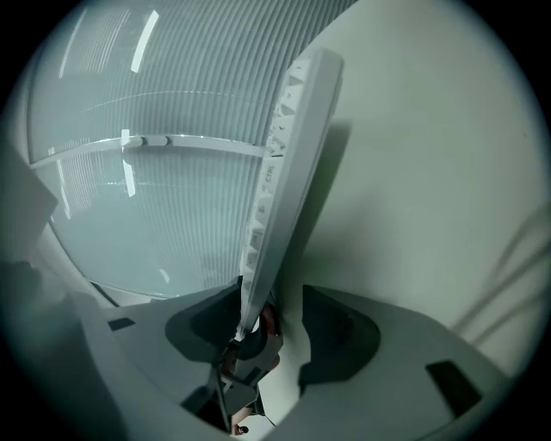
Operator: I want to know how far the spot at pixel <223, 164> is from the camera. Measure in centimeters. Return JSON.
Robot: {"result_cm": 41.7}
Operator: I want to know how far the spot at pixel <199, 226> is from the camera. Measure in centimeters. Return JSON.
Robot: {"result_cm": 51.8}
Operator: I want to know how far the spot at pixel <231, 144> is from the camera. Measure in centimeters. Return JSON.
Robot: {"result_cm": 37.3}
